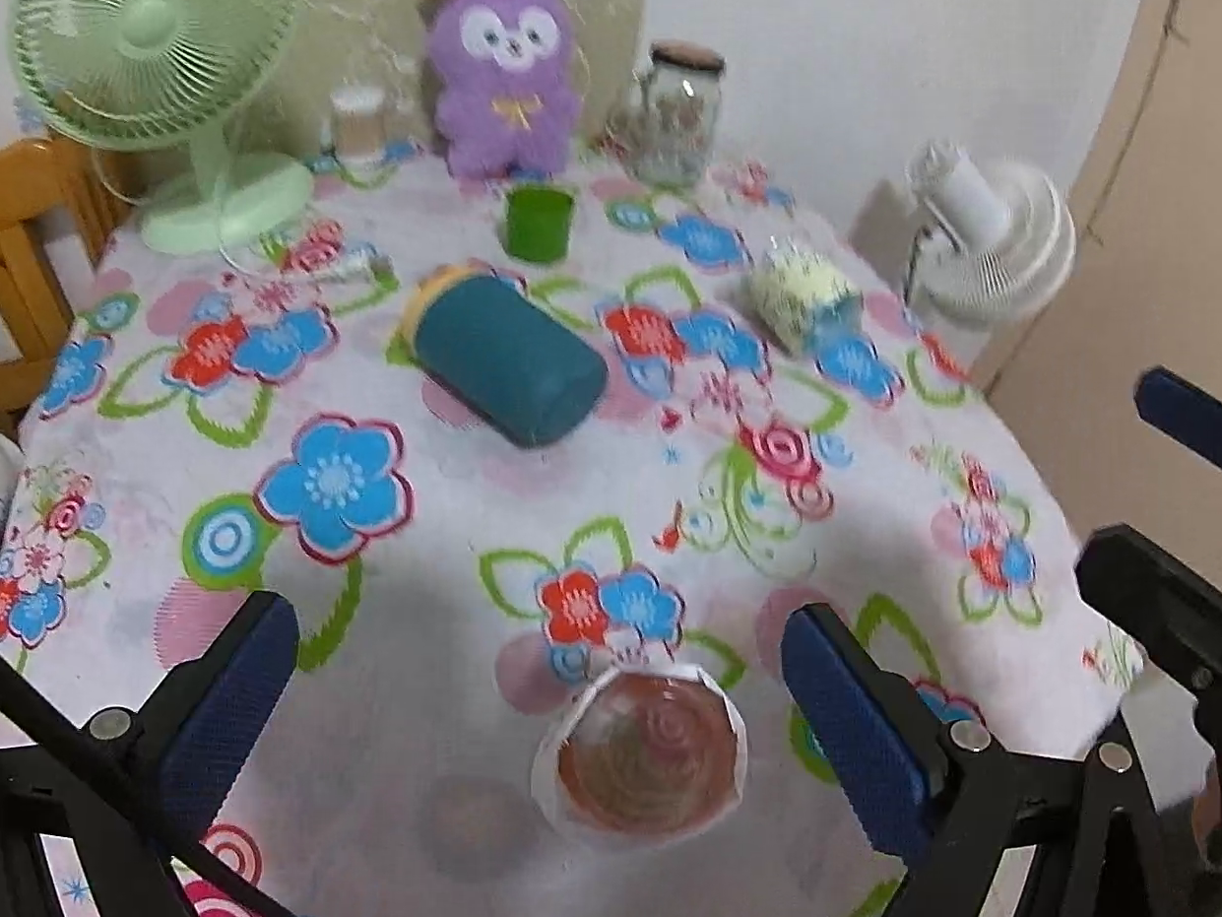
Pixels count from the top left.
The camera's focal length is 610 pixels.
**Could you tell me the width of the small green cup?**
~48 millimeters

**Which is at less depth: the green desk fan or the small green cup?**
The green desk fan

